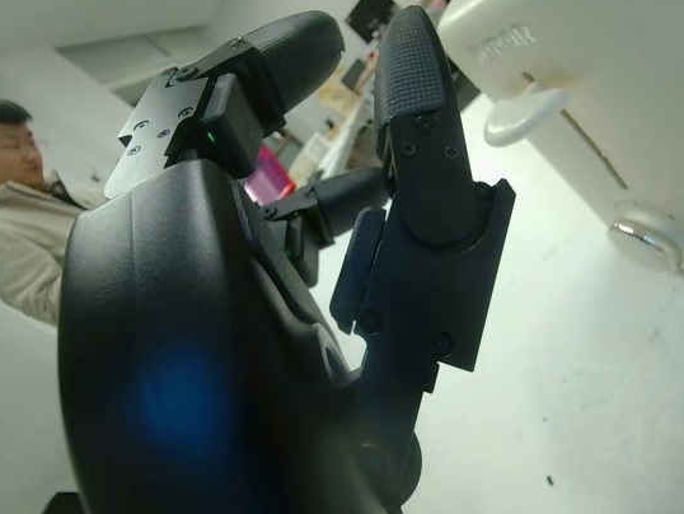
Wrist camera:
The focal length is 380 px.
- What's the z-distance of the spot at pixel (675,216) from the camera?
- 0.170 m
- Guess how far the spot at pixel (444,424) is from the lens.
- 0.292 m
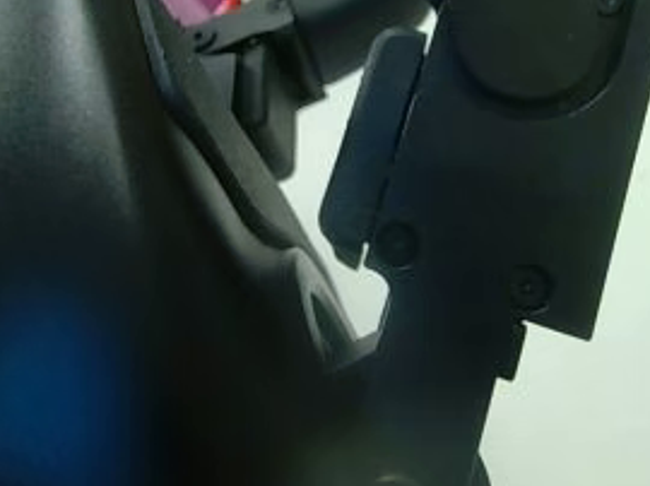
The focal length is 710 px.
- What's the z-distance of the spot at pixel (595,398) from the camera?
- 0.294 m
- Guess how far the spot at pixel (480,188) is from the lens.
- 0.076 m
